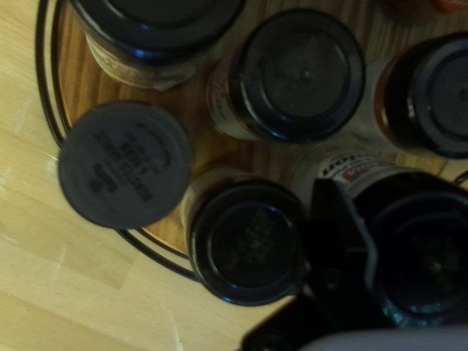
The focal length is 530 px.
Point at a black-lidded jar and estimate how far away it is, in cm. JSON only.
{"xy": [127, 150], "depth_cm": 16.3}
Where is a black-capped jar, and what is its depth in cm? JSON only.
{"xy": [439, 107], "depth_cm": 18.0}
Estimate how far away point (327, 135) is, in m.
0.182
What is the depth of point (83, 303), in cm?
30.7
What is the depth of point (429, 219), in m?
0.131
